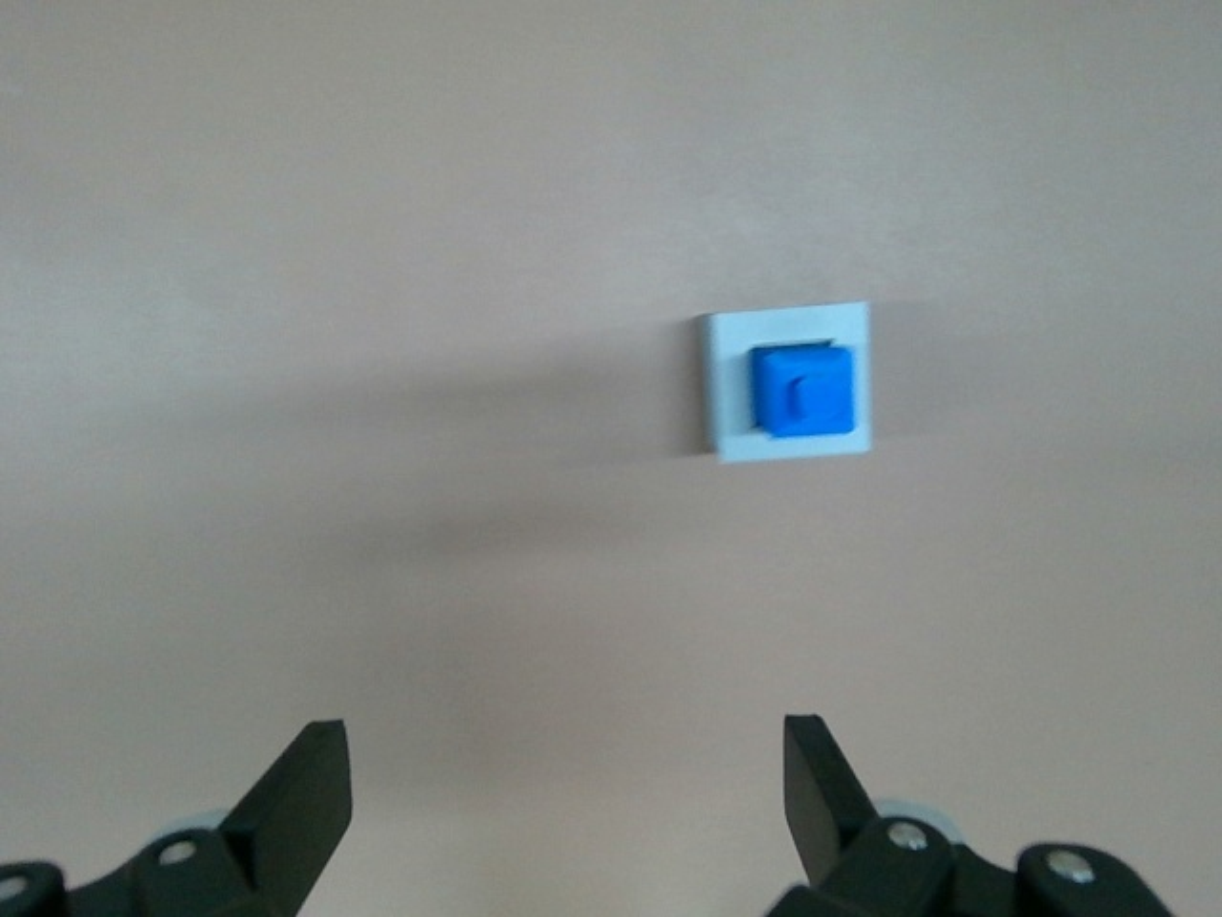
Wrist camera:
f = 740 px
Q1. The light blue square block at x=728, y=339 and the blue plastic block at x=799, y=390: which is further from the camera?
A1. the light blue square block

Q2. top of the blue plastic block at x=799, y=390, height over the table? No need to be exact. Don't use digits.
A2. fourteen centimetres

